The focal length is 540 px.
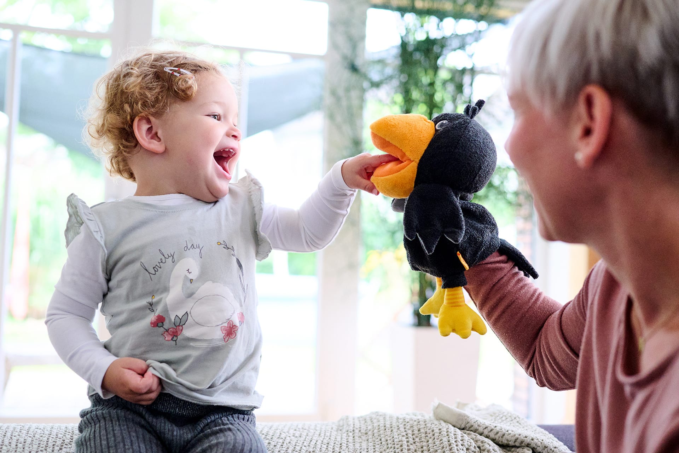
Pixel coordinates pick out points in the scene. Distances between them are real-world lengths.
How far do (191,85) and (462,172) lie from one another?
64 cm

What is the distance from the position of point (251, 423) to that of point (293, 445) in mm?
157

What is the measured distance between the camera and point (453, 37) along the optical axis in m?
2.49

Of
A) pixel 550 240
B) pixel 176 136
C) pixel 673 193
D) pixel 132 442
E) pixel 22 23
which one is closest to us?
pixel 673 193

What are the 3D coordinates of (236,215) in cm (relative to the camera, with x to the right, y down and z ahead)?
(-23, -2, 120)

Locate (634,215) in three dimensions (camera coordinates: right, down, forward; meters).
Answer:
(0.33, -0.01, 0.60)

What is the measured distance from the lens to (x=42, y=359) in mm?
2463

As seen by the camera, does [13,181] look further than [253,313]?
Yes

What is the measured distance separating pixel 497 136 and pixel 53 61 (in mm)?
2128

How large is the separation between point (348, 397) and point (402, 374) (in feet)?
1.14

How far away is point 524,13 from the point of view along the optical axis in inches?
25.5

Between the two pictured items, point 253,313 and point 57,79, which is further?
point 57,79

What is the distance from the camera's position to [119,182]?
241cm

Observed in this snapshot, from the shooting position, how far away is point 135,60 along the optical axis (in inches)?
49.1

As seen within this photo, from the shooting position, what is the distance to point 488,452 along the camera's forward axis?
112cm

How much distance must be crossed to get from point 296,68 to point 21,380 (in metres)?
1.92

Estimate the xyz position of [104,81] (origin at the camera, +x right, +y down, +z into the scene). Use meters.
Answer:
(-0.57, -0.35, 1.31)

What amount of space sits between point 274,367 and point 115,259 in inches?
69.2

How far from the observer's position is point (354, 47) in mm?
2602

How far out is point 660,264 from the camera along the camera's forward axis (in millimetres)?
607

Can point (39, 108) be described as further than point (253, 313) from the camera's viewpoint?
Yes

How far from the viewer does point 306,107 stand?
268cm

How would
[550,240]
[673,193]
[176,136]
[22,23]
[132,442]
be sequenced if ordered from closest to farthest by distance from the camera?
[673,193]
[550,240]
[132,442]
[176,136]
[22,23]
